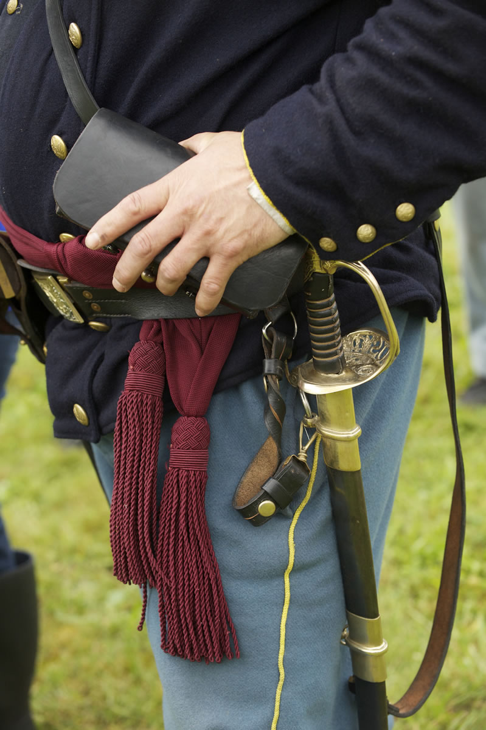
### Taking 50 cm as the threshold, is the brass belt buckle at (58, 295) beyond it from the camera? (Y/N)
Y

### Taking 60 cm as the threshold, is the black leather waist belt at (109, 300) beyond it from the camera? (Y/N)
Y

### Taking 230 cm as the threshold, is the sword grip at (324, 323) beyond it from the camera? (Y/N)
N

### Taking 60 cm as the threshold, is the surface at (241, 36) beyond it from the camera? (Y/N)
Y

### Taking 57 cm as the threshold, is the surface at (224, 362) beyond it from the camera? (Y/N)
Y

### Taking 60 cm as the threshold, is the surface at (222, 478) beyond it from the camera? (Y/N)
Y

### What distance is the surface at (224, 394) from the camera at?
About 109.9 cm

### how far the brass belt buckle at (58, 295) from the black leather waist belt at (109, 300)
About 7.7 cm

